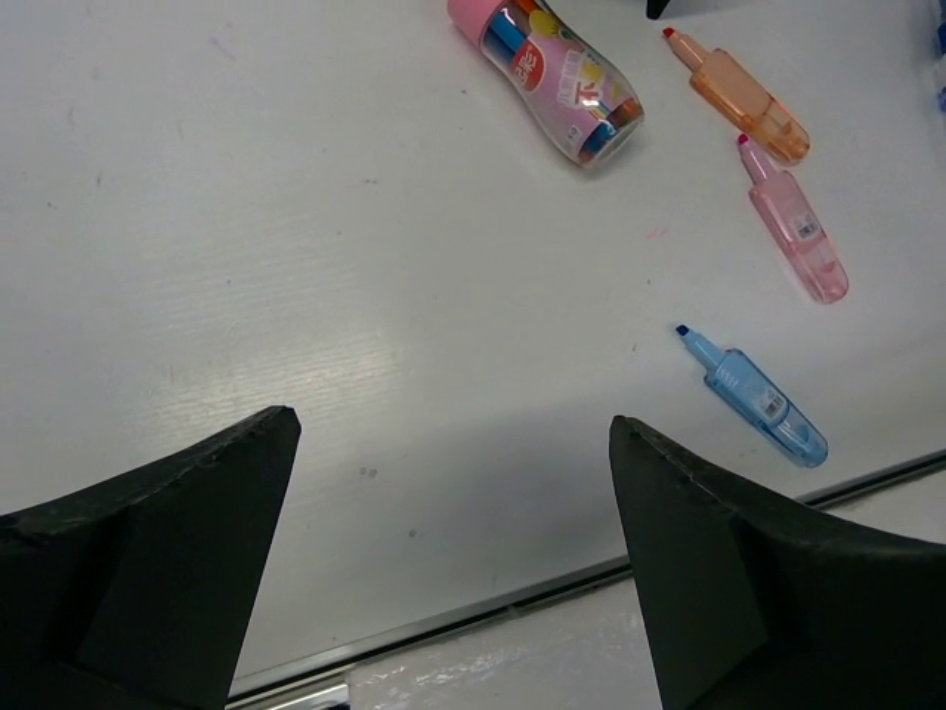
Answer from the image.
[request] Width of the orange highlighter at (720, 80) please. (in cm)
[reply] Looks like 2.6cm.
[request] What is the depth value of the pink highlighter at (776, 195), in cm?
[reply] 34.3cm from the camera.
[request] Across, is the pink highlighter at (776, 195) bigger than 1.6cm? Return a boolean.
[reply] true
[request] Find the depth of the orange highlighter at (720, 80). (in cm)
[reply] It's 34.4cm away.
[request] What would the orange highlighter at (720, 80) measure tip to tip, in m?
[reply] About 0.113m, I think.
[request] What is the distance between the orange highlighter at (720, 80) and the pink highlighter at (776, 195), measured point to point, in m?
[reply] That's roughly 0.077m.
